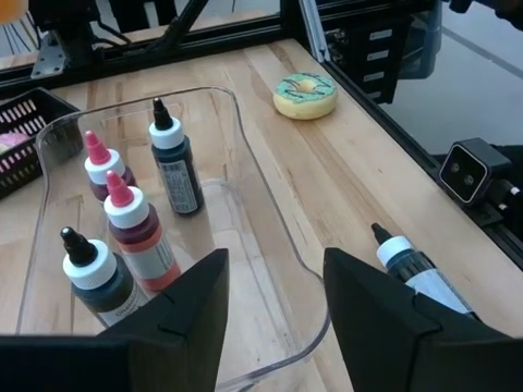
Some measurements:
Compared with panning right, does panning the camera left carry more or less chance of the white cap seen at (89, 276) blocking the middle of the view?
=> more
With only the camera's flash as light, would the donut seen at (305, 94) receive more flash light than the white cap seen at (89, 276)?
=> no
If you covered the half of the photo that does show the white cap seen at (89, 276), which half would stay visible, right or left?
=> right
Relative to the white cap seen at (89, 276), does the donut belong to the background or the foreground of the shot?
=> the background
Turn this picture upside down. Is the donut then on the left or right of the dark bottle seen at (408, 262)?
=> right
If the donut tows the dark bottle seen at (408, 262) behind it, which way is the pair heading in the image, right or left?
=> left
